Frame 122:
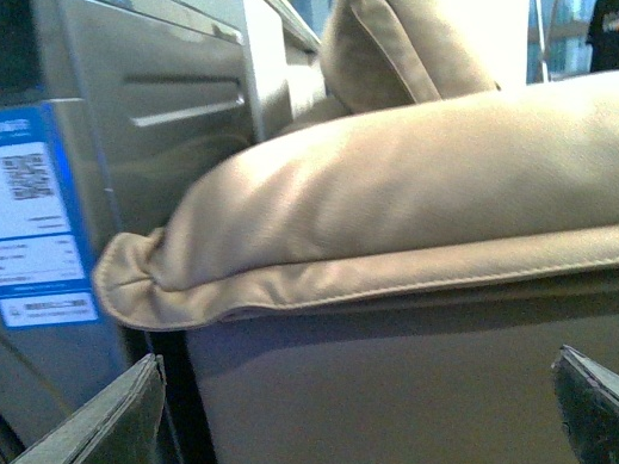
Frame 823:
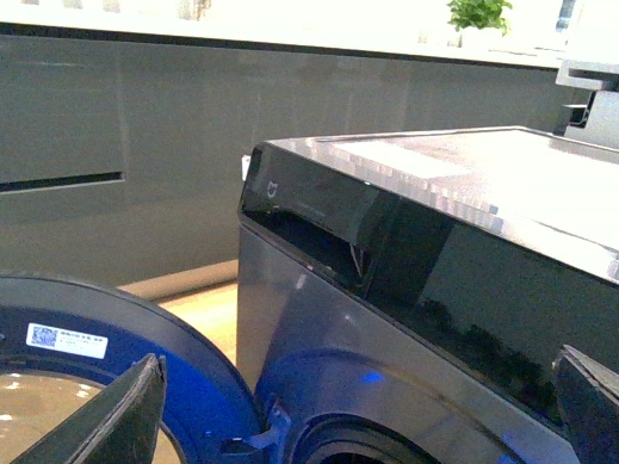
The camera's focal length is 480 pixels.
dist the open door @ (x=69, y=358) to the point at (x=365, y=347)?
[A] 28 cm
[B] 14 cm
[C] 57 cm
A

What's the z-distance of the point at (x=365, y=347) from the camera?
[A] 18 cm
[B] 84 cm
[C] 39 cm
C

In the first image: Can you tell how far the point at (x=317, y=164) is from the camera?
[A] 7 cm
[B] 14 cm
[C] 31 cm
C

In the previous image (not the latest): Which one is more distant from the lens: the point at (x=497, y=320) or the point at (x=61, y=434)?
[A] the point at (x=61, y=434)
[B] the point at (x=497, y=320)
B

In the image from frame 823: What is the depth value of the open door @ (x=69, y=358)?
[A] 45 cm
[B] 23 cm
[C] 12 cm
A

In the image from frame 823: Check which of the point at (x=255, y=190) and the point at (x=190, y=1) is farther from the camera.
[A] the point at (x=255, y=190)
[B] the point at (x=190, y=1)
B

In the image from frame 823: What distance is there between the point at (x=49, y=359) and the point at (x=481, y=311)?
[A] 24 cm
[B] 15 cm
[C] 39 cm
C

